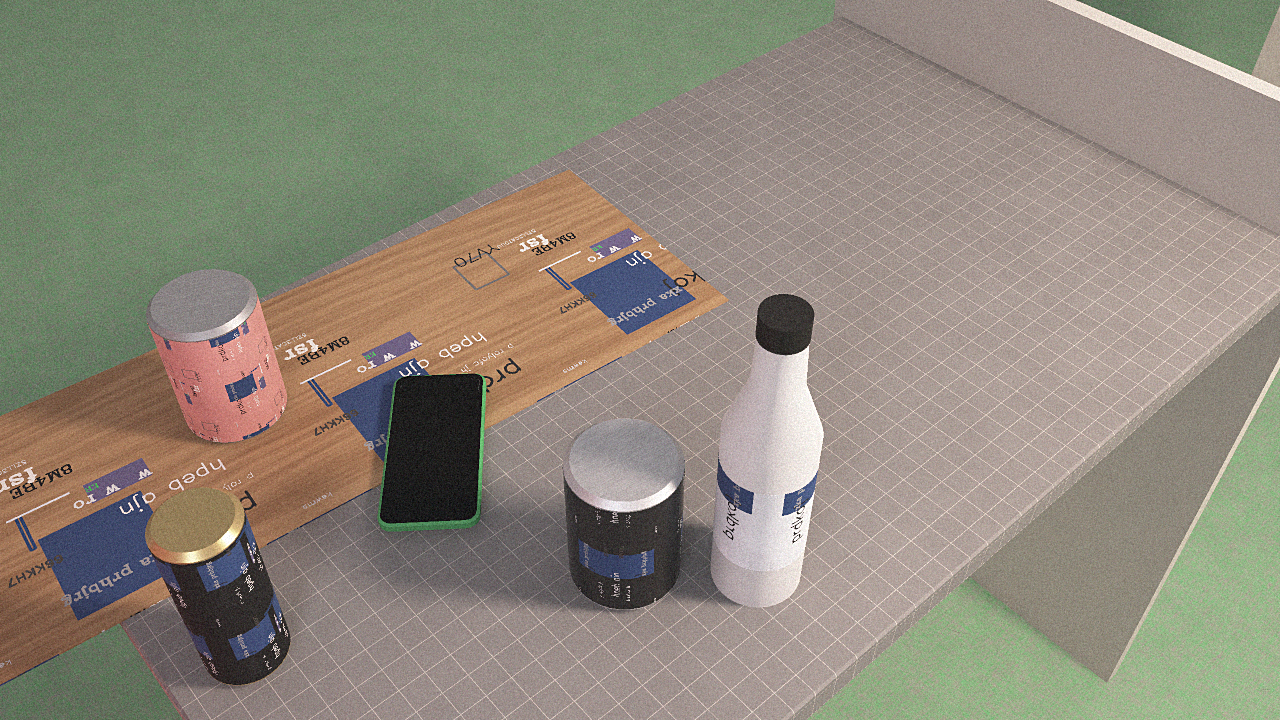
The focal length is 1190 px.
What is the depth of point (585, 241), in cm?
103.8
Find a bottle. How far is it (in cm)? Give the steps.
Position in the image: (768, 463)
Edges: (719, 446), (819, 454)
Size in the image = √((819 - 719)² + (454 - 446)²) = 100 px
Actual size ≈ 5.8 cm
Distance = focal length × actual size / size in the image = 1190 × 5.8 / 100 = 69.0 cm
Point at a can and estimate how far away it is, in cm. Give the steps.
Position in the image: (218, 354)
Edges: (190, 272), (246, 439)
Size in the image = √((246 - 190)² + (439 - 272)²) = 176 px
Actual size ≈ 12.6 cm
Distance = focal length × actual size / size in the image = 1190 × 12.6 / 176 = 85.2 cm
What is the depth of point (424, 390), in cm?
89.7
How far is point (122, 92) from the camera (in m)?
2.493
